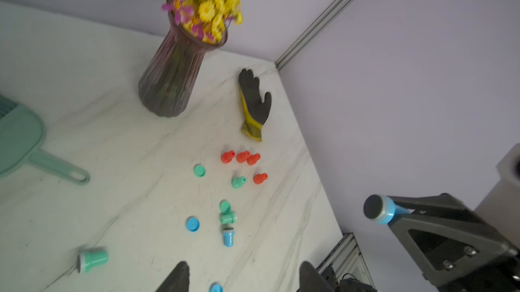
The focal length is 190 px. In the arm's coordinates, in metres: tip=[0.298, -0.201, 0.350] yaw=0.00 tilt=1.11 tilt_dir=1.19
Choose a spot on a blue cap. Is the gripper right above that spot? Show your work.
Blue cap: at (192, 224)
Going straight down, the gripper lands at: (129, 277)
Gap right in the picture ≈ 0.093 m
Gap up in the picture ≈ 0.091 m
Picture right, in the arm's axes = (cos(yaw), sin(yaw)) = (cos(0.00), sin(0.00)) = (1.000, 0.000)
Picture up, in the arm's axes = (-sin(yaw), cos(yaw)) = (0.000, 1.000)
Move = gap right * picture right + gap up * picture up = 0.093 * (1.000, 0.000) + 0.091 * (0.000, 1.000) = (0.093, 0.091) m
New position = tip + move = (0.298, -0.201) + (0.093, 0.091) = (0.391, -0.110) m
Length of the move = sqrt(0.093^2 + 0.091^2) = 0.130 m
Lined up (within 0.02 m)? 0.130 >= 0.02, so no
